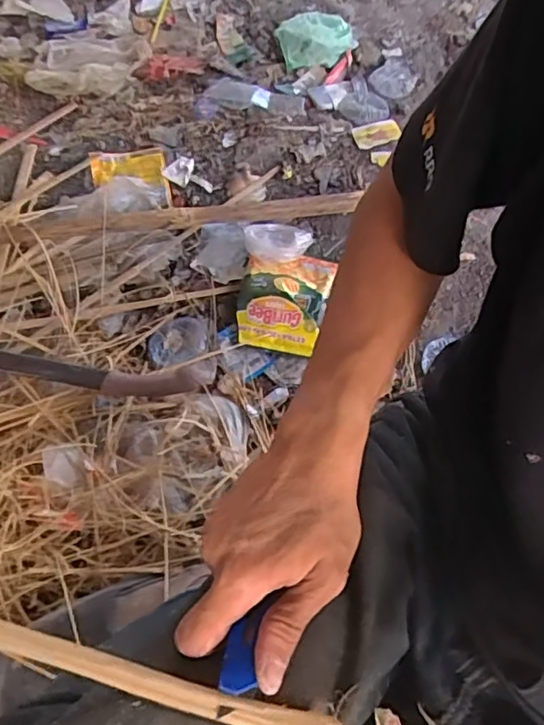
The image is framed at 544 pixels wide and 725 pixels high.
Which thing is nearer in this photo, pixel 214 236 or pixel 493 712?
pixel 493 712

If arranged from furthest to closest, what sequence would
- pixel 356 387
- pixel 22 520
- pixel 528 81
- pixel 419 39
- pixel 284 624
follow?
pixel 419 39 → pixel 22 520 → pixel 356 387 → pixel 284 624 → pixel 528 81

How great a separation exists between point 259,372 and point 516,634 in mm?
559

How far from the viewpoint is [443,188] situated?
345mm

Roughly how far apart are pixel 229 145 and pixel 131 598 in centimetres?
76.5

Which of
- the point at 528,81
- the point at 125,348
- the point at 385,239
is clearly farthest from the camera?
the point at 125,348

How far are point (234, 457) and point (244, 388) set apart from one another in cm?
11.1

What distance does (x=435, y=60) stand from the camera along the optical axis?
45.28 inches

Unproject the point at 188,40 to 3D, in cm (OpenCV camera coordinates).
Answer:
(-17.3, -66.7, 115.9)

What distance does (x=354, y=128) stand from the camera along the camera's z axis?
3.467ft

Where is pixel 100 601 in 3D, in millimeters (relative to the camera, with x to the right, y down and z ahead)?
(-195, 272, 688)

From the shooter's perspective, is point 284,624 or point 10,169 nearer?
point 284,624

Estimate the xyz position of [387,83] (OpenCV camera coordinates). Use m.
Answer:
(0.230, -0.557, 1.105)

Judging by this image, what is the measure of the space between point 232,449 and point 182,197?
1.514ft

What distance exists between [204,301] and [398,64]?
26.49 inches

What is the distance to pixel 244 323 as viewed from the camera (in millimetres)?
882

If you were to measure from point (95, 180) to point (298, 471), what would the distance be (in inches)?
32.14

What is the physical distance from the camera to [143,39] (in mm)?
1129

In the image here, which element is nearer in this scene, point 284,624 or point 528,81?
point 528,81

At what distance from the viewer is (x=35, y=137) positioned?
1.049m

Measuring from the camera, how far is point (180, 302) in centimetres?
91.3

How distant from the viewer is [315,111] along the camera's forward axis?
109.0cm

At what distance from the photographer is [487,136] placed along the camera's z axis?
0.304 m
